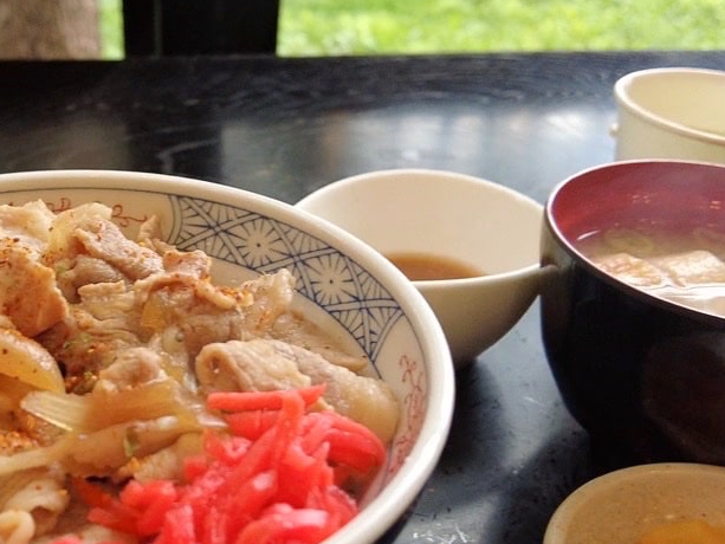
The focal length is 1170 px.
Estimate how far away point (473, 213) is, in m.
0.380
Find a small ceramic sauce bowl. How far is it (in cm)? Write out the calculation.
Position in the image: (445, 237)
Edge pixels: (342, 179), (536, 297)
Apparent span = √((536 − 342)² + (297 − 179)²) = 227 px
Actual span ≈ 7.3 cm
Distance = focal length × actual span ÷ apparent span = 1170 × 7.3 ÷ 227 = 37.6 cm
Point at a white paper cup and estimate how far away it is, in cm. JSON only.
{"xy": [717, 121], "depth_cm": 46.2}
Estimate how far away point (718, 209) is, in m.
0.336
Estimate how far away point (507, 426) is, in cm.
32.7
